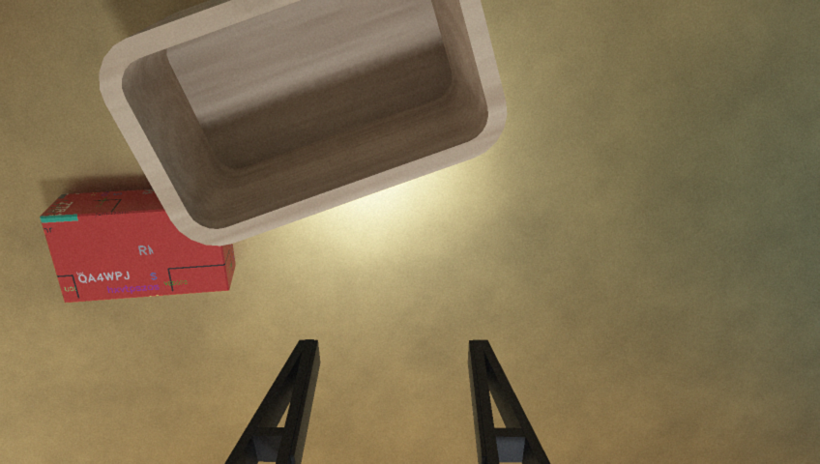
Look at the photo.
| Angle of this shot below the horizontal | 63 degrees |
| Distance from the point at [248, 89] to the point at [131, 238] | 8.9 centimetres |
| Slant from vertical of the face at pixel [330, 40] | 90 degrees |
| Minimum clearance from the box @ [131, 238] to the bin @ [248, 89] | 0.6 centimetres |
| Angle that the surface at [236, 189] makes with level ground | 90 degrees |
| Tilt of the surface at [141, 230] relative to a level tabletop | 0 degrees |
